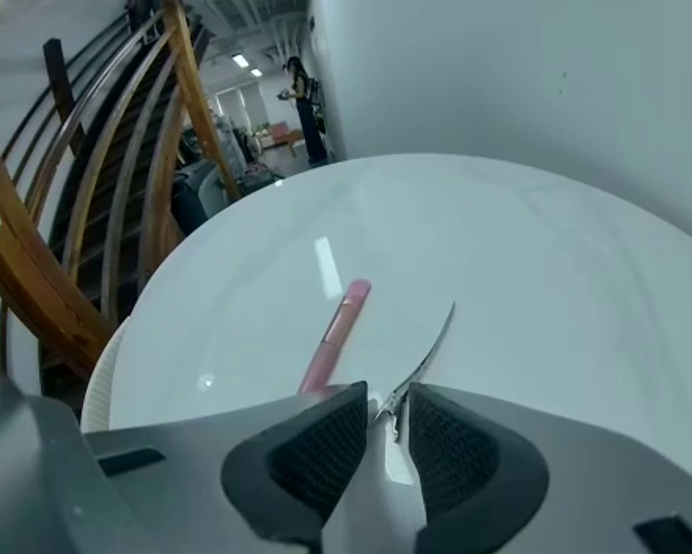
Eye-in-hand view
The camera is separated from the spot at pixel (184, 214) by 157 cm.
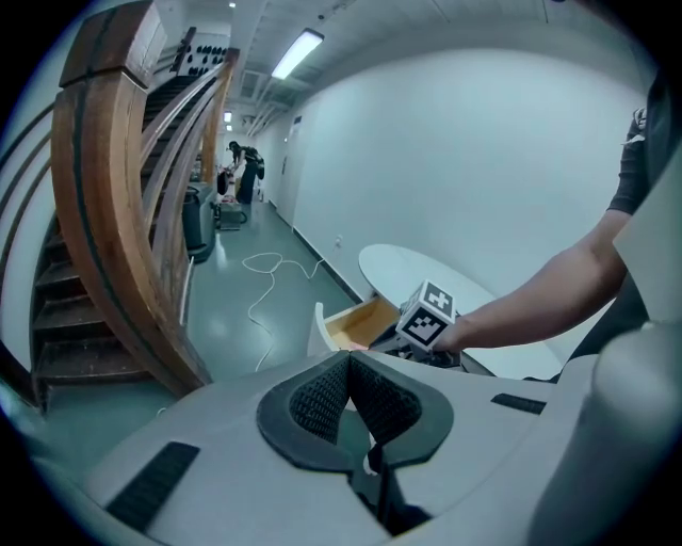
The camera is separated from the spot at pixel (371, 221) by 122 cm.
